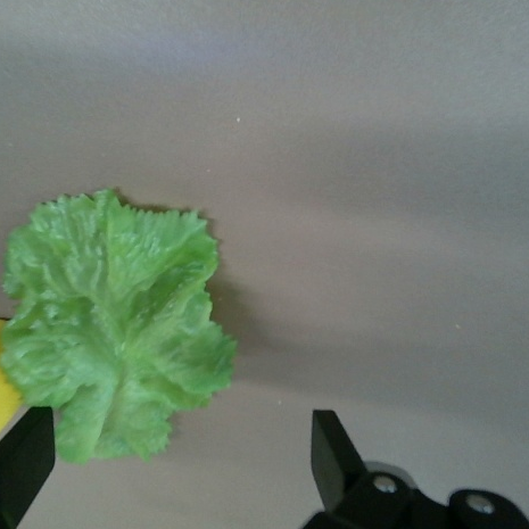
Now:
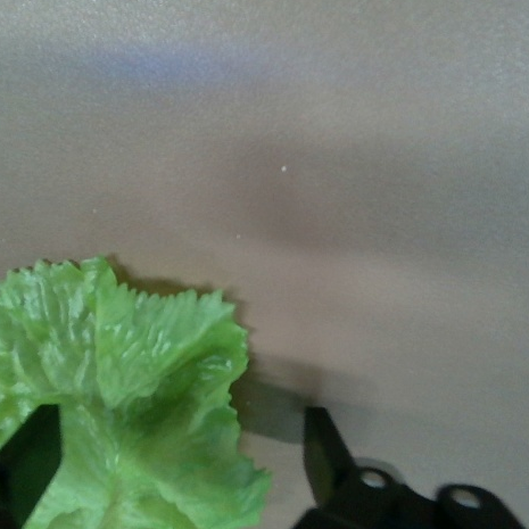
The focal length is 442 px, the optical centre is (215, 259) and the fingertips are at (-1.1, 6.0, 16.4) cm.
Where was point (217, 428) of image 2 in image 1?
[196, 307]
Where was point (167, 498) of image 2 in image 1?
[162, 370]
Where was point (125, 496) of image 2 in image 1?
[130, 378]
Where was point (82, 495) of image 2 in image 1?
[98, 370]
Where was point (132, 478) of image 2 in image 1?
[135, 361]
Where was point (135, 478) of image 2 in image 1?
[137, 361]
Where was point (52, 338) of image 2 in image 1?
[73, 252]
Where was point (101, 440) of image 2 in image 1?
[111, 334]
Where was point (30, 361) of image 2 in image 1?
[56, 271]
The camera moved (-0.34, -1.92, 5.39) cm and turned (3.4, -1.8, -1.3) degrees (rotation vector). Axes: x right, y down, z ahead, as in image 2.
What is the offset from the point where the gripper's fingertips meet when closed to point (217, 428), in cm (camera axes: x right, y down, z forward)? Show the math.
Same point in image 1: (196, 307)
Lens distortion: small
Corrected for the turn = (196, 307) rotated by (-3.4, 1.8, 1.3) degrees = (208, 333)
Parallax in y = 333 − 428 = -95 px
Pixels from centre = 333 − 259 = 74 px
Depth = (focal length × move down − pixels from centre × move ahead) / parallax = (442 × (-1.92) − 74 × 5.39) / (-95) = (-848.64 − 398.86) / (-95) = -1247.5 / (-95) = 13.1 cm
Right of the camera = (x − centre x) × depth / focal length = (217 − 215) × 13.1 / 442 = 0.1 cm
Down from the camera = (y − centre y) × depth / focal length = (428 − 259) × 13.1 / 442 = 5.0 cm
From the fingertips = (right, down, depth) − fingertips = (0.1, 5.0, 13.1) − (-1.1, 6.0, 16.4) = (1.2, -1.0, -3.3) cm
Between the fingers? maybe
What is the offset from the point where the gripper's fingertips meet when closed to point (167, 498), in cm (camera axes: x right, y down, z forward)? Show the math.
Same point in image 1: (162, 370)
Lens distortion: small
Corrected for the turn = (162, 370) rotated by (-3.4, 1.8, 1.3) degrees = (172, 397)
Parallax in y = 397 − 498 = -101 px
Pixels from centre = 397 − 259 = 138 px
Depth = (focal length × move down − pixels from centre × move ahead) / parallax = (442 × (-1.92) − 138 × 5.39) / (-101) = (-848.64 − 743.82) / (-101) = -1592.46 / (-101) = 15.8 cm
Right of the camera = (x − centre x) × depth / focal length = (167 − 215) × 15.8 / 442 = -1.7 cm
Down from the camera = (y − centre y) × depth / focal length = (498 − 259) × 15.8 / 442 = 8.5 cm
From the fingertips = (right, down, depth) − fingertips = (-1.7, 8.5, 15.8) − (-1.1, 6.0, 16.4) = (-0.6, 2.5, -0.6) cm
Between the fingers? no
